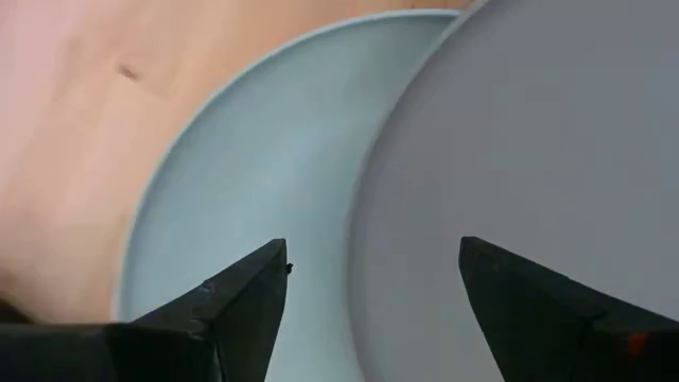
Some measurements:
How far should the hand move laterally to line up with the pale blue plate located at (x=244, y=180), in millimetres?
left by 63 mm
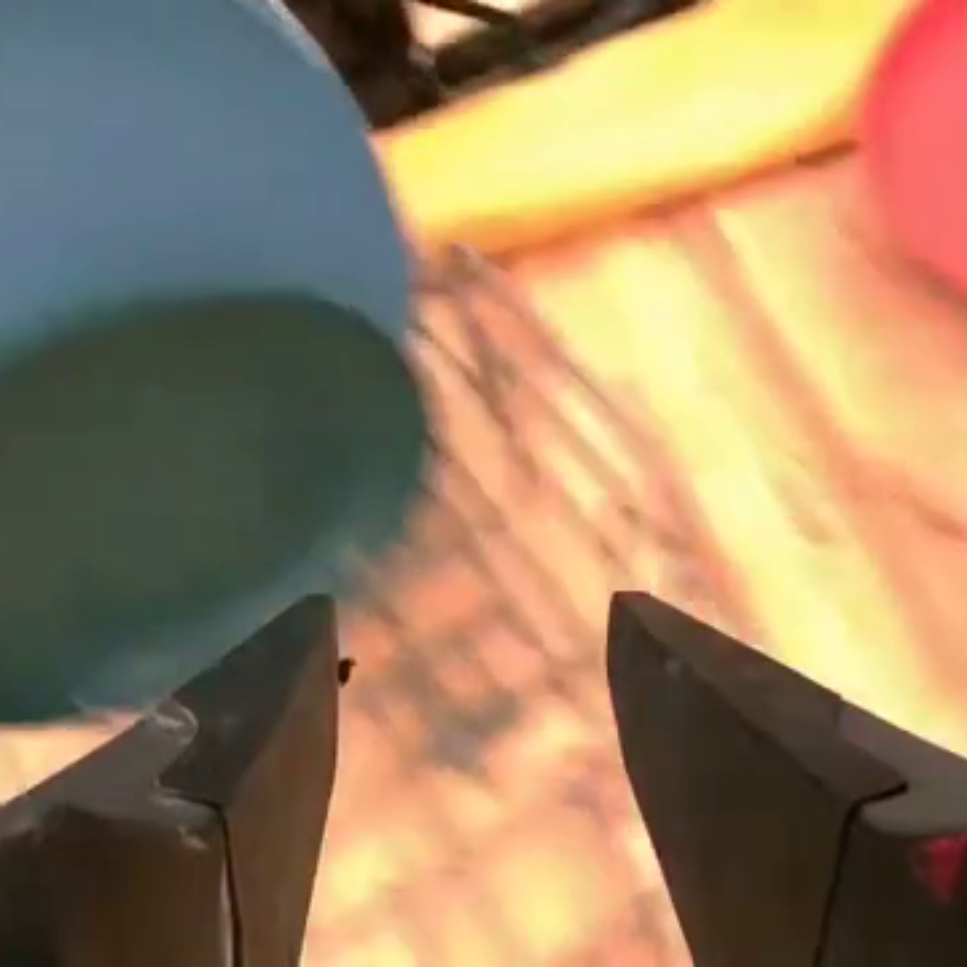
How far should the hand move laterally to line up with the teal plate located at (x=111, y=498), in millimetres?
left by 103 mm
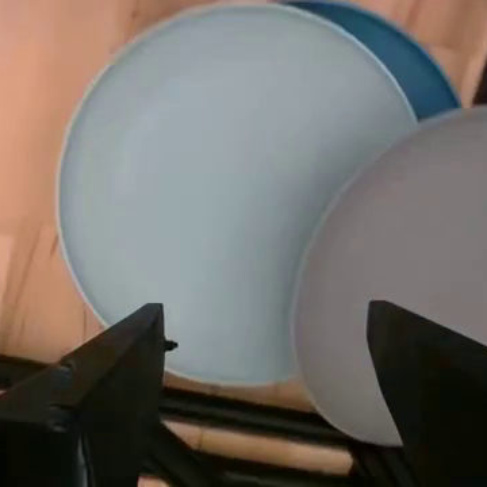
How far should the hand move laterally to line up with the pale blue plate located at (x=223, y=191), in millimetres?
left by 13 mm
